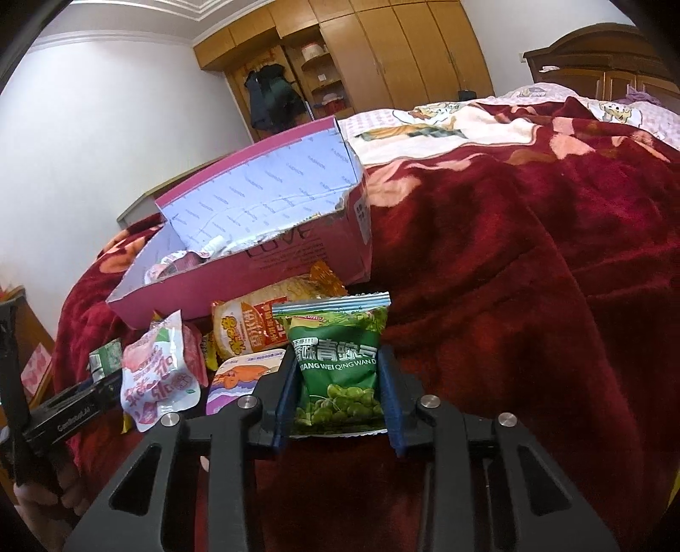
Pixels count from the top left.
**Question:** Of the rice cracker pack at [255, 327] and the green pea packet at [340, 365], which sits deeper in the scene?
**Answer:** That's the rice cracker pack.

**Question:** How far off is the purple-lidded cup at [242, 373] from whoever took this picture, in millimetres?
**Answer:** 136 mm or so.

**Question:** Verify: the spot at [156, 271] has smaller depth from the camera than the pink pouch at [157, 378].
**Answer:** No

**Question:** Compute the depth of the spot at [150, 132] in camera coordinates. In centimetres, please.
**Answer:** About 141.1 cm from the camera.

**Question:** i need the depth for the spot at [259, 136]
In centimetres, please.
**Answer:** Somewhere near 297.1 cm.

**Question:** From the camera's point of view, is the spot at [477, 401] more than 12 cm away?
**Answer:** No

